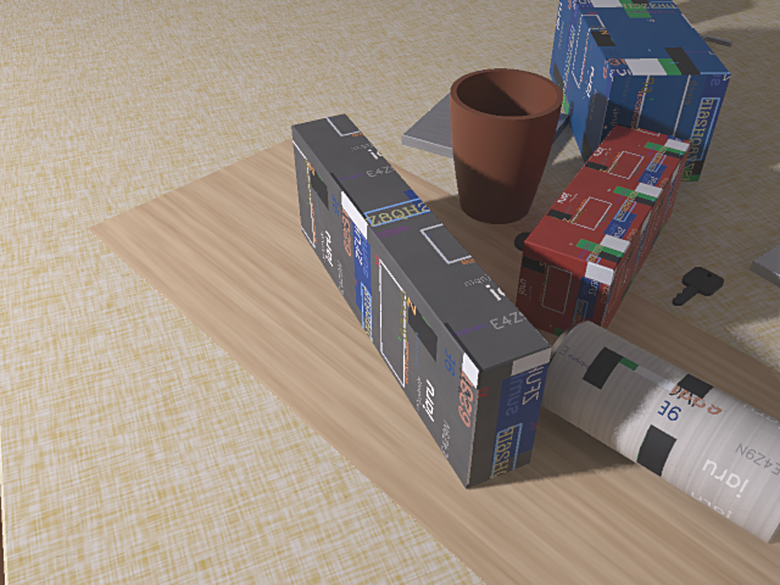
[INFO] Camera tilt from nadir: 49°
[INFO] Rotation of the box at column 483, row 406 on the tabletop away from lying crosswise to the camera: 65°
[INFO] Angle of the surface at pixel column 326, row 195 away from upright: 0°
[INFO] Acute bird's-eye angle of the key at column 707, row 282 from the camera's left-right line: 41°
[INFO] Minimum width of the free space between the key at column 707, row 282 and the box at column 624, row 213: 2.7 cm
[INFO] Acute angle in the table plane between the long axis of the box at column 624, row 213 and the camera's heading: 31°
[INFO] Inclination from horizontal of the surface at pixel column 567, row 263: 89°
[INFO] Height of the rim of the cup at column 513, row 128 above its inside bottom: 8.8 cm
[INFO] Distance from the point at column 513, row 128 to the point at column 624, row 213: 9.2 cm
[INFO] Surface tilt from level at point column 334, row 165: 0°
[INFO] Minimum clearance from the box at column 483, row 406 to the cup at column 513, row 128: 6.9 cm
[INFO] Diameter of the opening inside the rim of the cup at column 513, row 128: 6.9 cm
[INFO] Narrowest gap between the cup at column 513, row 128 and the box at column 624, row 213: 2.9 cm
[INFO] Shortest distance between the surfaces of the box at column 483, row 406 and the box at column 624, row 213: 5.1 cm
